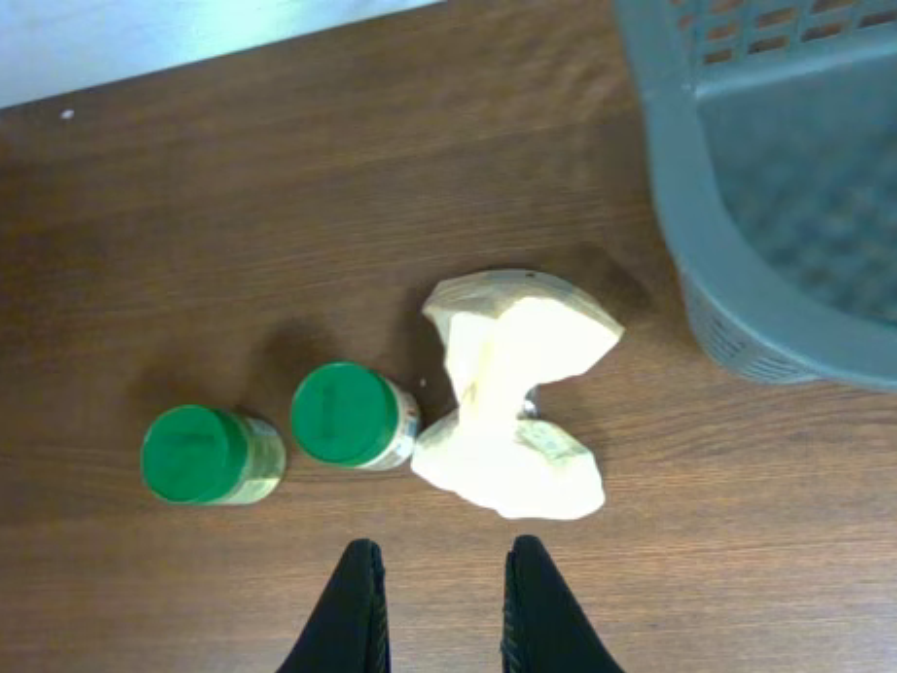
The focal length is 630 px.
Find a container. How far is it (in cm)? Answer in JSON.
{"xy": [213, 450], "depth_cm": 41.4}
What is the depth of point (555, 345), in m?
0.418
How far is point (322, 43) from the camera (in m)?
0.579
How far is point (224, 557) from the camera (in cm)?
48.7
